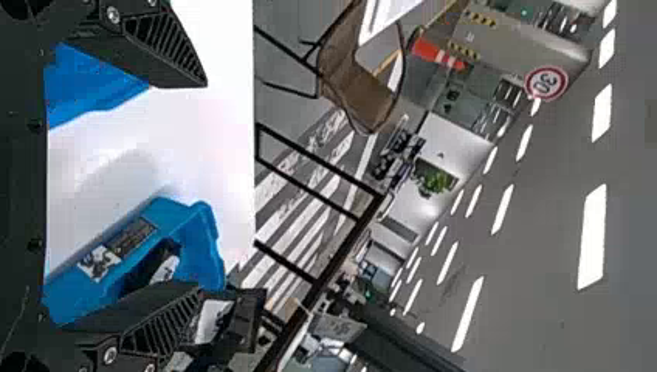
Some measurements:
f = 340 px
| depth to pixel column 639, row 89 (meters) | 3.94 |
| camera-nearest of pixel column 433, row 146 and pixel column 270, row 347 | pixel column 270, row 347 |
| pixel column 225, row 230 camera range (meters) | 0.75 |
